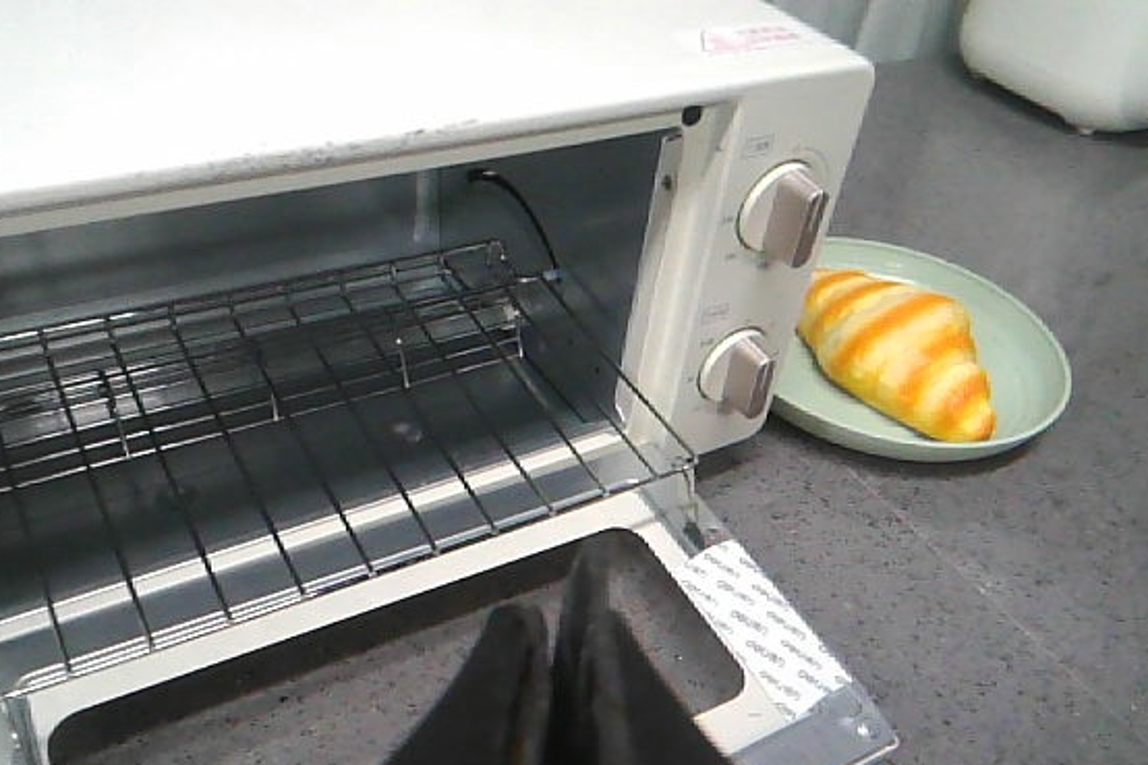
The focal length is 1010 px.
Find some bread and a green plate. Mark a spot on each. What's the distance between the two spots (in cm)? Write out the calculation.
Bread: at (890, 341), depth ≈ 52.6 cm
Green plate: at (1024, 361), depth ≈ 57.6 cm
Difference in the image plane ≈ 9.1 cm
Depth difference = 57.6 − 52.6 = 5.0 cm
Straight-line distance = √(difference in the image plane² + depth difference²) = √(9.1² + 5.0²) = 10.4 cm
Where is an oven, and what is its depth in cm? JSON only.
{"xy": [320, 312], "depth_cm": 51.2}
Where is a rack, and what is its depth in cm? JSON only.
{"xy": [181, 467], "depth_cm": 43.3}
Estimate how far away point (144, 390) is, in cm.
46.1
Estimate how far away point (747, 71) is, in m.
0.342
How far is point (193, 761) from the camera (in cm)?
35.8
